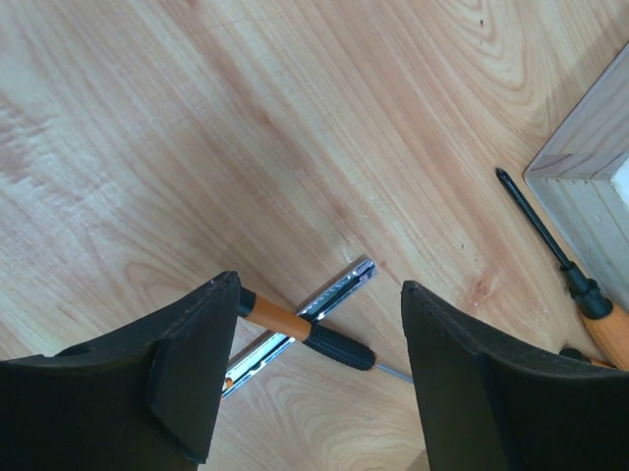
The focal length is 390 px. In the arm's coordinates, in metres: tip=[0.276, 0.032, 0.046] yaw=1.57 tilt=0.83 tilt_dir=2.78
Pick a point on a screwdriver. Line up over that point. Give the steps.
Screwdriver: at (257, 308)
Going straight down, the gripper lands at: (291, 269)
Gap right in the picture: about -0.020 m
Gap up in the picture: about -0.012 m
Picture right, in the arm's axes = (cos(yaw), sin(yaw)) = (cos(1.57), sin(1.57)) = (0.001, 1.000)
Picture up, in the arm's axes = (-sin(yaw), cos(yaw)) = (-1.000, 0.001)
Move = gap right * picture right + gap up * picture up = -0.020 * (0.001, 1.000) + (-0.012) * (-1.000, 0.001) = (0.012, -0.020) m
New position = tip + move = (0.276, 0.032) + (0.012, -0.020) = (0.288, 0.012) m
Length of the move = sqrt(0.012^2 + (-0.020)^2) = 0.023 m
Lined up before moving (within 0.02 m)? 0.023 >= 0.02, so no
